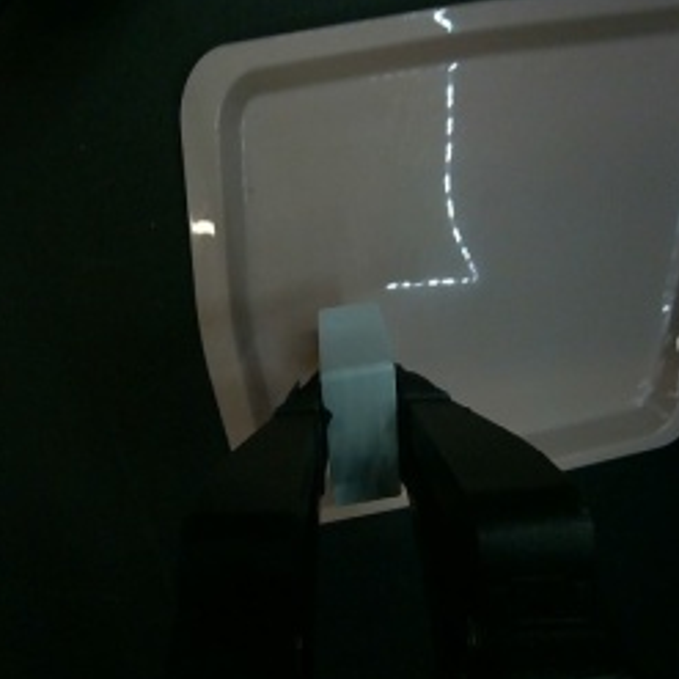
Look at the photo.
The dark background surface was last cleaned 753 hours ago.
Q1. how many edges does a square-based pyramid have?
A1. eight edges

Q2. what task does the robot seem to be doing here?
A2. picking or placing a block at a tray

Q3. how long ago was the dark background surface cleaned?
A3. 753 hours ago

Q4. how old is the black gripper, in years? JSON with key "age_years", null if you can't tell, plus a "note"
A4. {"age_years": null, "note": "can't tell from the photo"}

Q5. Measure the straight-line distance from the spot at pixel (254, 193) to the spot seen at (449, 182). Measure in millimetres.
A5. 76 millimetres.

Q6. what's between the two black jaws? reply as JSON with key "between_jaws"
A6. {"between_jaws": "pale blue block"}

